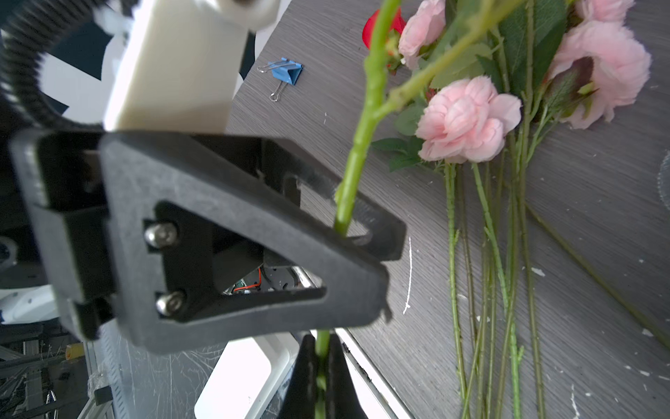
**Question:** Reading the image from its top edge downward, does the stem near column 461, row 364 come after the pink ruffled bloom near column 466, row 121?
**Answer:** yes

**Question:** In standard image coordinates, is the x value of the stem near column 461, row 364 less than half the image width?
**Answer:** no

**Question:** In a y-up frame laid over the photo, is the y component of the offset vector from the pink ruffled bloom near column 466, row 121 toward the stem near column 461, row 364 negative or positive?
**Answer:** negative

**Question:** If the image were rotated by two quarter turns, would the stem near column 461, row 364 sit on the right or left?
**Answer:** left

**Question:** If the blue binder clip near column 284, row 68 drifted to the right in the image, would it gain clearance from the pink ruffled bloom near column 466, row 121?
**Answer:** no

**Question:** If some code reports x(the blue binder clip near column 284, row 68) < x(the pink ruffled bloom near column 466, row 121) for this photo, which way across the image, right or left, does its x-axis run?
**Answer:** right

